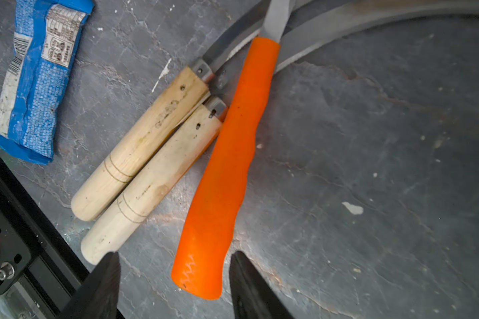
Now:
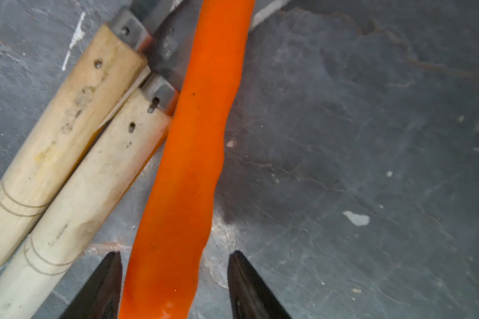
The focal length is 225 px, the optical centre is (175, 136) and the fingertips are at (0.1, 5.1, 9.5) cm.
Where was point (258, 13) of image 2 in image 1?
[280, 64]
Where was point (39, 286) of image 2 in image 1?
[124, 229]
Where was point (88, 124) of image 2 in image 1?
[170, 123]
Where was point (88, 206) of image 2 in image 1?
[164, 174]
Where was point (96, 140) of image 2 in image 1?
[173, 134]
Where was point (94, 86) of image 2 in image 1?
[178, 100]
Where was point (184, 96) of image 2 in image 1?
[232, 110]
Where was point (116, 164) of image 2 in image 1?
[185, 148]
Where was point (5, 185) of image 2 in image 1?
[112, 158]
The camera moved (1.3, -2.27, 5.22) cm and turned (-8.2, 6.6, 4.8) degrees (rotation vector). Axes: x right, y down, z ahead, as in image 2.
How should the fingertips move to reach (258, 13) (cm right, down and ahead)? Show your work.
Match in image 1: (280, 64)
Lens distortion: small
Corrected for the turn = (280, 64) rotated by (8.2, -6.6, -4.8) degrees = (247, 23)
Disparity in x = 247 - 258 = -11 px
Pixels from centre = 247 - 175 = 72 px
Depth = (focal length * move right - pixels from centre * move ahead) / disparity = (225 * 1.3 - 72 * 5.22) / (-11) = (292.5 - 375.84) / (-11) = -83.34 / (-11) = 7.6 cm
Right of the camera: about 2.8 cm
Down from the camera: about -3.9 cm
From the fingertips = (right, down, depth) - fingertips = (2.8, -3.9, 7.6) - (0.1, 5.1, 9.5) = (2.7, -9.0, -1.9) cm
Would the fingertips close on that exact spot? no
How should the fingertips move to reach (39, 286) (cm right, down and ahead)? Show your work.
Match in image 1: (124, 229)
Lens distortion: small
Corrected for the turn = (124, 229) rotated by (8.2, -6.6, -4.8) degrees = (106, 200)
Disparity in y = 200 - 286 = -86 px
Pixels from centre = 200 - 136 = 64 px
Depth = (focal length * move down - pixels from centre * move ahead) / disparity = (225 * (-2.27) - 64 * 5.22) / (-86) = (-510.75 - 334.08) / (-86) = -844.83 / (-86) = 9.8 cm
Right of the camera: about -5.9 cm
Down from the camera: about 6.1 cm
From the fingertips = (right, down, depth) - fingertips = (-5.9, 6.1, 9.8) - (0.1, 5.1, 9.5) = (-6.0, 1.0, 0.3) cm
Would the fingertips close on that exact spot? no
